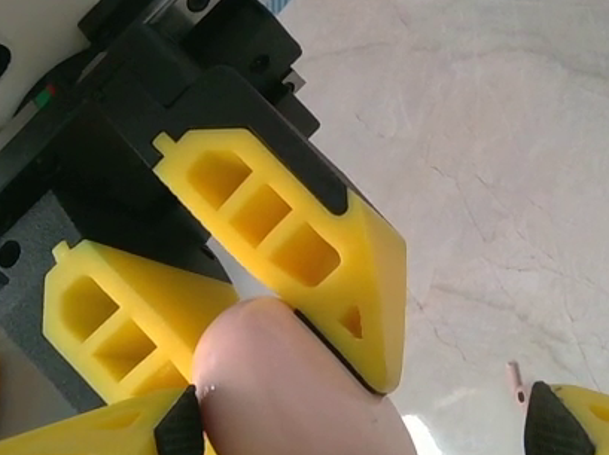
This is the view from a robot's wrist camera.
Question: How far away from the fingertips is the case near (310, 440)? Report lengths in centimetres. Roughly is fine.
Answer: 1 cm

